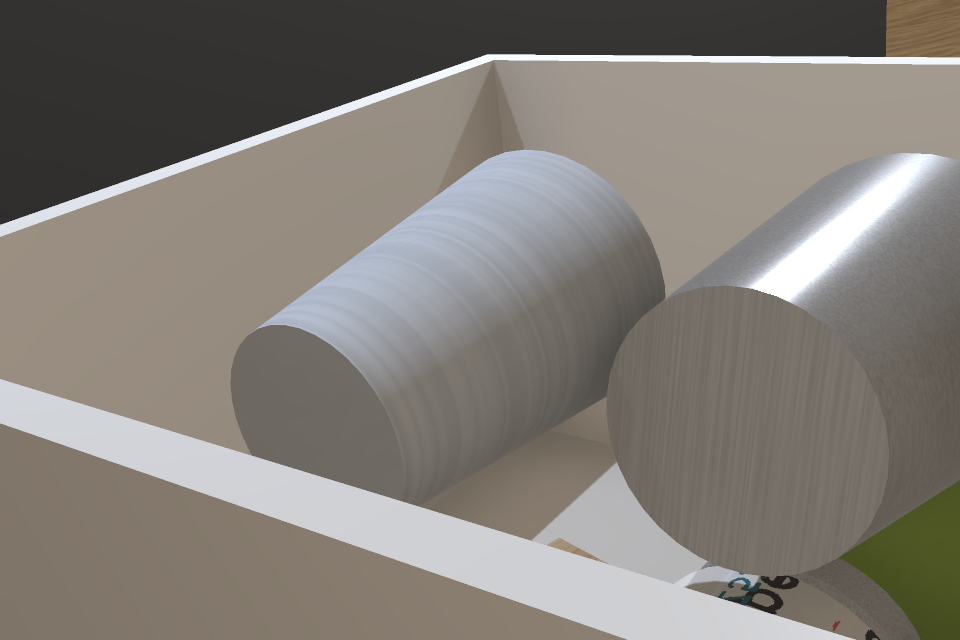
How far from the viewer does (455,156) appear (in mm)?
449

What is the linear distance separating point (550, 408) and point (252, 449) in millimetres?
63

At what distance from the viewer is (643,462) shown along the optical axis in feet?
0.80

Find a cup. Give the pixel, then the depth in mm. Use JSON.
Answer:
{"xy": [803, 375], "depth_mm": 216}

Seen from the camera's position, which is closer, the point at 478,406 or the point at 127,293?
the point at 478,406

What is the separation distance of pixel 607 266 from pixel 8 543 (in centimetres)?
13.1

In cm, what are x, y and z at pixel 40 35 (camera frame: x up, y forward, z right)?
(19.0, 76.3, -29.3)

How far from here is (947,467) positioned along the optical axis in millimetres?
236

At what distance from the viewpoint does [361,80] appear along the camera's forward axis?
80.8 centimetres

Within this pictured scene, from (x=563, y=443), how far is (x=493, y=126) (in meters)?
0.14

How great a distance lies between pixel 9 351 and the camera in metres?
0.31

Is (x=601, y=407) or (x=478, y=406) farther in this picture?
(x=601, y=407)

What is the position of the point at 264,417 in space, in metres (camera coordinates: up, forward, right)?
(-0.020, 0.230, -0.043)

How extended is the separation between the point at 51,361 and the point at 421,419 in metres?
0.15

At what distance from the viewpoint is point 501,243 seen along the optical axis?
0.24 meters

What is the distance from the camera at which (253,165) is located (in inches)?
14.42

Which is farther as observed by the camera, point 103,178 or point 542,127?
point 103,178

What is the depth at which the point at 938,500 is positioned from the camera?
0.31m
